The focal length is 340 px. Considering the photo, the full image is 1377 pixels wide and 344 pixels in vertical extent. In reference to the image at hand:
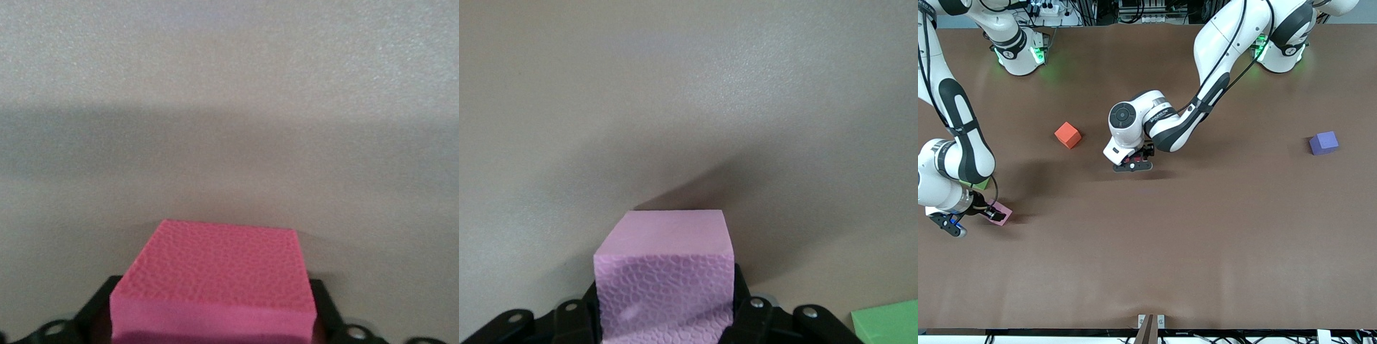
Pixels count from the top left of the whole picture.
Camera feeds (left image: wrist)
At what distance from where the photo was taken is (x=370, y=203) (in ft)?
0.474

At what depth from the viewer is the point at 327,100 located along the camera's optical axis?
0.445 feet

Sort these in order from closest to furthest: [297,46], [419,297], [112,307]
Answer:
[112,307] → [297,46] → [419,297]

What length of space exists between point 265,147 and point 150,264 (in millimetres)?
65

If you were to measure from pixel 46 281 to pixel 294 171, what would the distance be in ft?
0.429

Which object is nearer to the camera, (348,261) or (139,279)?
(139,279)

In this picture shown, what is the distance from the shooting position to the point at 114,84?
0.140 metres

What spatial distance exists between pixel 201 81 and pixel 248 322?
3.61 inches

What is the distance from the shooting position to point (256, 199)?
0.148m

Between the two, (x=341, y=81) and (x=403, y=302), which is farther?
(x=403, y=302)

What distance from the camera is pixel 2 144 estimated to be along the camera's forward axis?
0.150m

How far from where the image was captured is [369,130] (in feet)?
0.450

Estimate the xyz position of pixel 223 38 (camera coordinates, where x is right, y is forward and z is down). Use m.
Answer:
(-0.002, 0.133, -0.053)

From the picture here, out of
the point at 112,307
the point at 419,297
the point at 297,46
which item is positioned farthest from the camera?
the point at 419,297

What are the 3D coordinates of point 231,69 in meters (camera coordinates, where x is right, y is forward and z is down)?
(0.001, 0.135, -0.041)

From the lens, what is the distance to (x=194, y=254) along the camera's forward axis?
0.415ft

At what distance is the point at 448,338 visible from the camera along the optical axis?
0.518ft

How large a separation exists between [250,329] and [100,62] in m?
0.117

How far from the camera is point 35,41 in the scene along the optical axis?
139 mm

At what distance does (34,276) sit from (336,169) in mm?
152

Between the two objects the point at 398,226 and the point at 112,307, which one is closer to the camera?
the point at 112,307

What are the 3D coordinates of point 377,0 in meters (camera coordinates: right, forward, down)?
(0.056, 0.126, -0.066)

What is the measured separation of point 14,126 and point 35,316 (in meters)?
0.096
